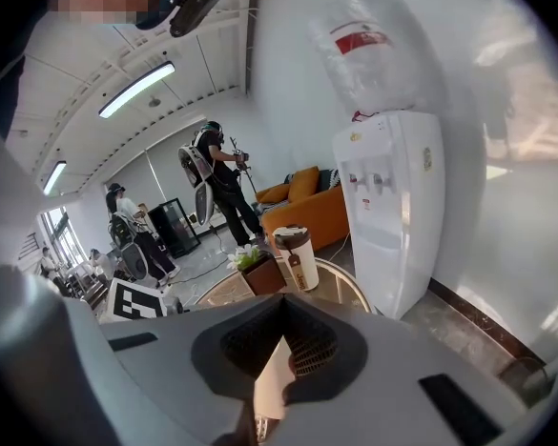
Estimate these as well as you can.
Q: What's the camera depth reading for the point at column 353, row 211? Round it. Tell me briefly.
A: 56 cm or so.
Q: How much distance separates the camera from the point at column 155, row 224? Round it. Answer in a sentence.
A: It's about 228 cm away.
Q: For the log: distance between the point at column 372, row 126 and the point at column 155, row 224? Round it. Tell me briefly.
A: Around 326 cm, point to point.
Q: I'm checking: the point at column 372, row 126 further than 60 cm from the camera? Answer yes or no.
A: No.
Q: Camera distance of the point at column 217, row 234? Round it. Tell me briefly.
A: Approximately 296 cm.
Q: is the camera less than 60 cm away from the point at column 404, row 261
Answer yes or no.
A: Yes.
